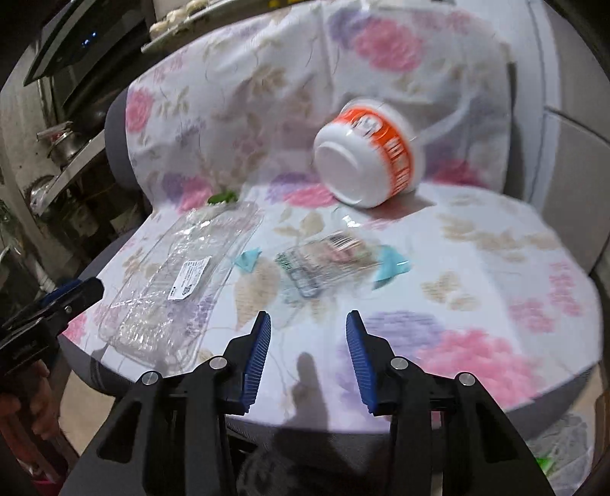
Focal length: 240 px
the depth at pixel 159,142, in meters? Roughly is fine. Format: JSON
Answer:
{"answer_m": 0.36}
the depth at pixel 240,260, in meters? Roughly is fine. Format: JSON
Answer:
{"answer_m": 0.25}
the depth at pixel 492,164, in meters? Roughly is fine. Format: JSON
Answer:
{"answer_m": 0.29}
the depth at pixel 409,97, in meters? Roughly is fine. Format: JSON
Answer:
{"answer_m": 0.27}
